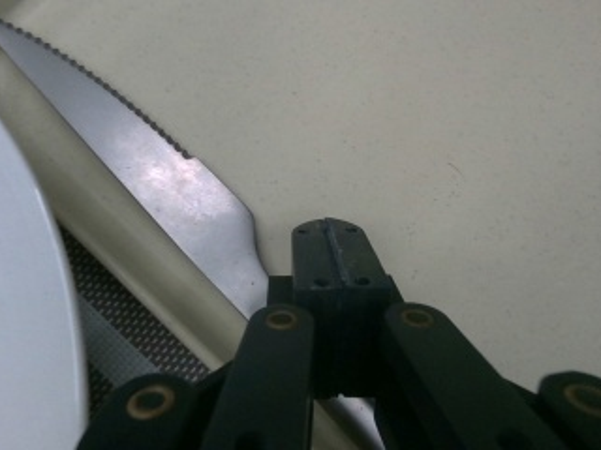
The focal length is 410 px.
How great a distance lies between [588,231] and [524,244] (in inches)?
0.78

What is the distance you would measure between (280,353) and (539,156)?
0.342 feet

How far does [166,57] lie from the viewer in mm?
123

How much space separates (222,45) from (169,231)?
5.9 centimetres

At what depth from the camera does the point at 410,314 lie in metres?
0.074

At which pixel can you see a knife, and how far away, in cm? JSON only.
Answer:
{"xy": [147, 177], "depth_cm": 11.4}

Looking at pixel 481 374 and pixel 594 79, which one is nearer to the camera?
pixel 481 374

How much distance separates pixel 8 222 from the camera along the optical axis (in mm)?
84

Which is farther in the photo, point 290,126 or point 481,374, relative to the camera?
point 290,126

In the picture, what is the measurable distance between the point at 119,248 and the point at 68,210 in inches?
0.72

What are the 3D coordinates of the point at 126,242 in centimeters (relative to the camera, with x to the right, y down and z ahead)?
(-4.9, 0.5, 11.3)

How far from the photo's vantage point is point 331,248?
3.46 inches

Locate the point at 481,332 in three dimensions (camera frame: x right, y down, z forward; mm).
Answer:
(50, 30, 114)

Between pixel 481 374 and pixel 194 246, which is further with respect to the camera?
pixel 194 246

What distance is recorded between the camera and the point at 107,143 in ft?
0.375

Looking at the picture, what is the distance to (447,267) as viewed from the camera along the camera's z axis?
0.382 feet

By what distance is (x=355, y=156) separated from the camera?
0.396 ft

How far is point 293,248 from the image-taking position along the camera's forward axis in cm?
8.8
